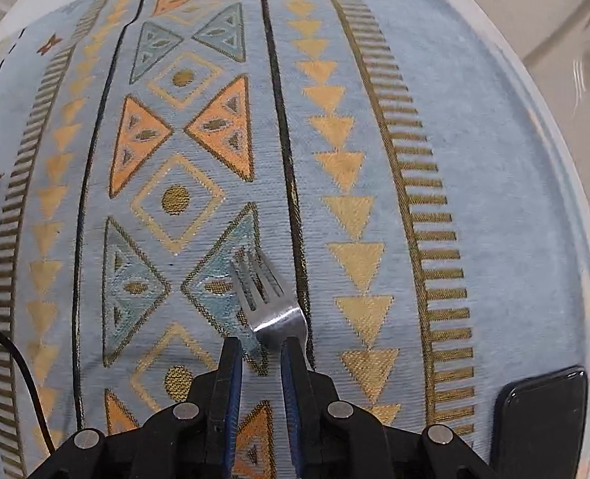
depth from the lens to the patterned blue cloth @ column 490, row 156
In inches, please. 7.1
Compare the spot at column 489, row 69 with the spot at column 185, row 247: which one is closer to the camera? spot at column 185, row 247
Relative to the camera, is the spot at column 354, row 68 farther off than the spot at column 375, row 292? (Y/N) Y
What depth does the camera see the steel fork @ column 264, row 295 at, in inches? 5.9
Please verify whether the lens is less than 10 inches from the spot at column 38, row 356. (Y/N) Y
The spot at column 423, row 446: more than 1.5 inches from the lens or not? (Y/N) Y
